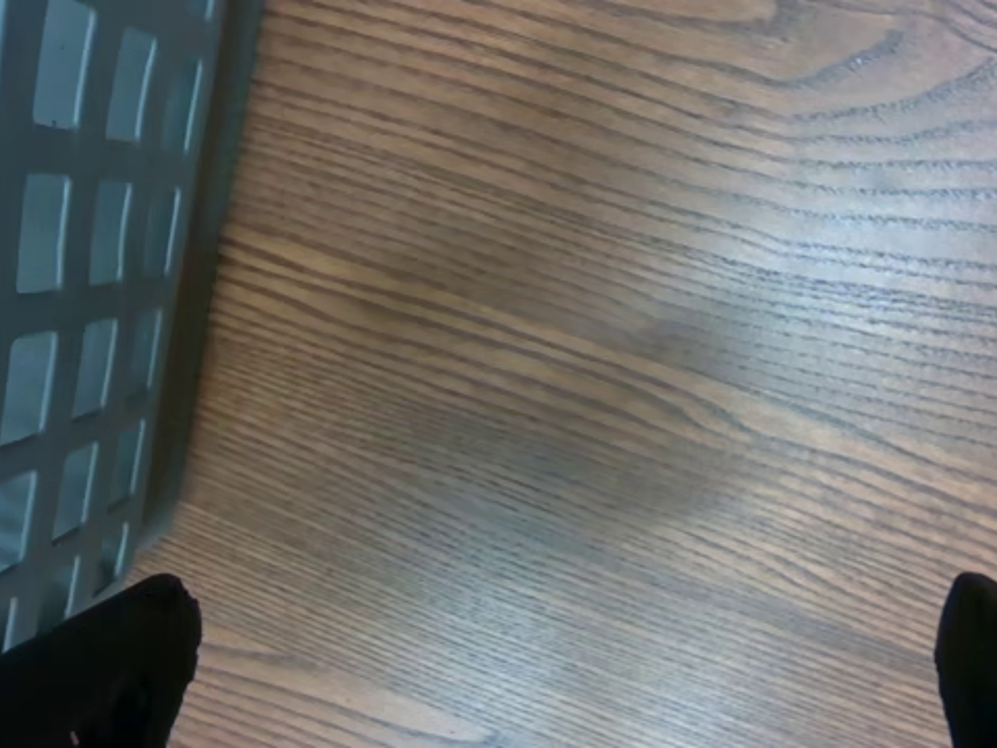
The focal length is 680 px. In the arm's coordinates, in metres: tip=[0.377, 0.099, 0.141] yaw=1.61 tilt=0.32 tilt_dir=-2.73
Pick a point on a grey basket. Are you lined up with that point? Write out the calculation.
Grey basket: pixel (84, 331)
Going straight down, the gripper lands at: (602, 407)
Offset right in the image ≈ -0.127 m
Offset up in the image ≈ 0.031 m
Image right, in the arm's axes = (cos(yaw), sin(yaw)) = (cos(1.61), sin(1.61)) = (-0.039, 0.999)
Image up, in the arm's axes = (-sin(yaw), cos(yaw)) = (-0.999, -0.039)
Move = offset right · image right + offset up · image up = -0.127 · (-0.039, 0.999) + 0.031 · (-0.999, -0.039) = (-0.026, -0.128) m
Goal = tip + move = (0.377, 0.099) + (-0.026, -0.128) = (0.351, -0.029) m
Length of the move = √((-0.026)² + (-0.128)²) = 0.131 m
Lined up (within 0.02 m)? 0.131 ≥ 0.02, so no
